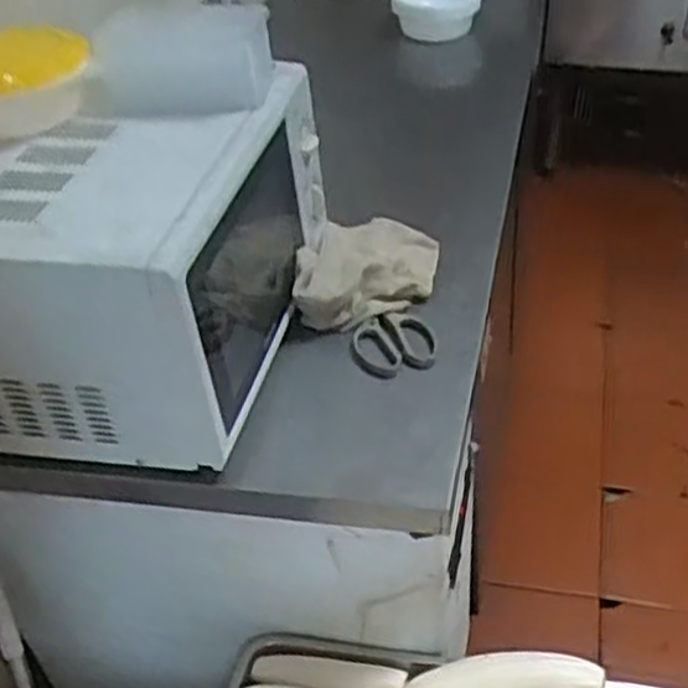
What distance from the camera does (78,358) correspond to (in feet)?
2.892

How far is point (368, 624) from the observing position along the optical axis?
40.33 inches

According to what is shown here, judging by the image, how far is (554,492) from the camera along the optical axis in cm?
183.4

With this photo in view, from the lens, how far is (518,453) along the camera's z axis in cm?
187.9

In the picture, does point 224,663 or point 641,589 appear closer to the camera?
point 224,663

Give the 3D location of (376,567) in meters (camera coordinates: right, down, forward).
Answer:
(0.034, 0.240, 0.958)

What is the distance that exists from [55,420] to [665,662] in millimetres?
1122

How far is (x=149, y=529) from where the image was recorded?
1011 mm

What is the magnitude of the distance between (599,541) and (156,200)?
129.9 cm

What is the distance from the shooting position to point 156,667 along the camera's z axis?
1.201m

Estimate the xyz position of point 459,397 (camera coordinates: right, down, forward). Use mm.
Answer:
(128, 60, 999)

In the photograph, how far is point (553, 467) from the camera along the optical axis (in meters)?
1.848

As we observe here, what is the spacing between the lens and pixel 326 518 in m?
0.925

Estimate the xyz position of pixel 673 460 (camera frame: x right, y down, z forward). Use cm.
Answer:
(71.1, 25.0, 190.5)

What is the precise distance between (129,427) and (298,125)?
44.1 centimetres

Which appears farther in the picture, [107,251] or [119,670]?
[119,670]

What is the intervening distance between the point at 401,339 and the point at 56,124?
44.9 centimetres

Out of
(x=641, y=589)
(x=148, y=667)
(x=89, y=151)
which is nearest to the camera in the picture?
(x=89, y=151)

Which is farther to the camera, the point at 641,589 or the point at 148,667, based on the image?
the point at 641,589

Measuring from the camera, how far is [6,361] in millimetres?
903

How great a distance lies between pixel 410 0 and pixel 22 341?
1.342 m

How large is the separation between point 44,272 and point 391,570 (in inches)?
17.87

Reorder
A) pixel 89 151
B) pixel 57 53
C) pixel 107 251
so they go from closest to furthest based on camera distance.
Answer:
pixel 107 251 < pixel 89 151 < pixel 57 53
